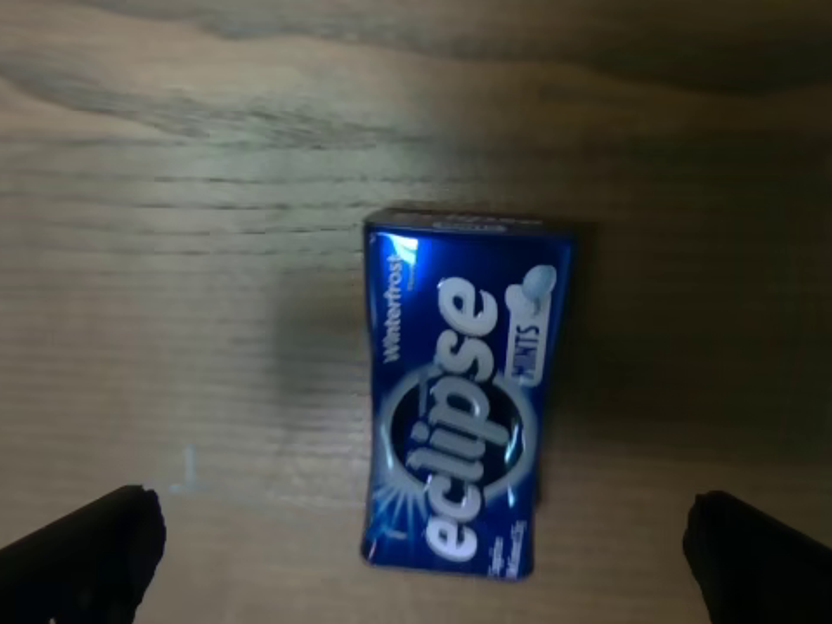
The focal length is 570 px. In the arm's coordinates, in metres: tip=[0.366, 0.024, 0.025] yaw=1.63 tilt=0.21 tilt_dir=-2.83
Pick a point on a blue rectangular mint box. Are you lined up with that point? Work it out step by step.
Blue rectangular mint box: pixel (463, 413)
Going straight down, the gripper lands at: (435, 446)
Offset right in the picture ≈ 0.005 m
Offset up in the picture ≈ 0.008 m
Picture right, in the arm's axes = (cos(yaw), sin(yaw)) = (cos(1.63), sin(1.63)) = (-0.059, 0.998)
Picture up, in the arm's axes = (-sin(yaw), cos(yaw)) = (-0.998, -0.059)
Move = offset right · picture right + offset up · picture up = 0.005 · (-0.059, 0.998) + 0.008 · (-0.998, -0.059) = (-0.008, 0.005) m
Target = tip + move = (0.366, 0.024) + (-0.008, 0.005) = (0.358, 0.029) m
Distance to move = √((-0.008)² + 0.005²) = 0.009 m
Lined up (within 0.02 m)? 0.009 < 0.02, so yes
